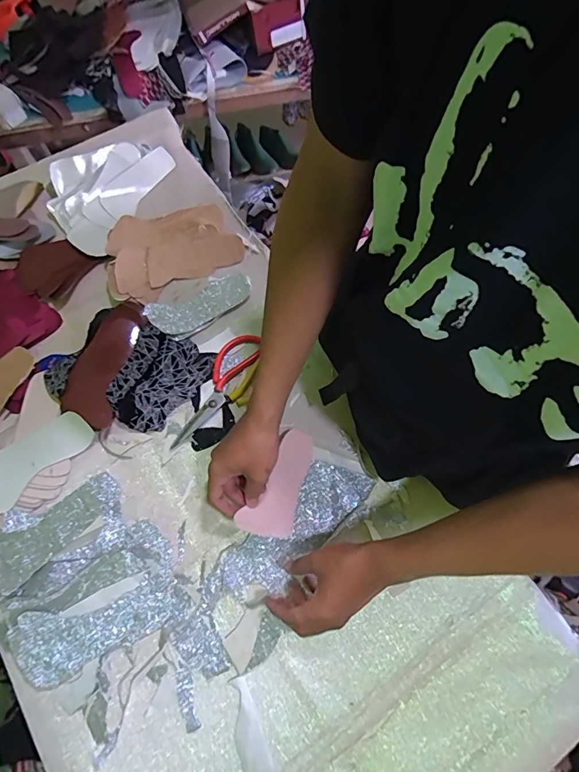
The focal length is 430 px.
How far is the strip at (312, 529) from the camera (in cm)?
58.1
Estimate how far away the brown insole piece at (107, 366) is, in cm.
63.6
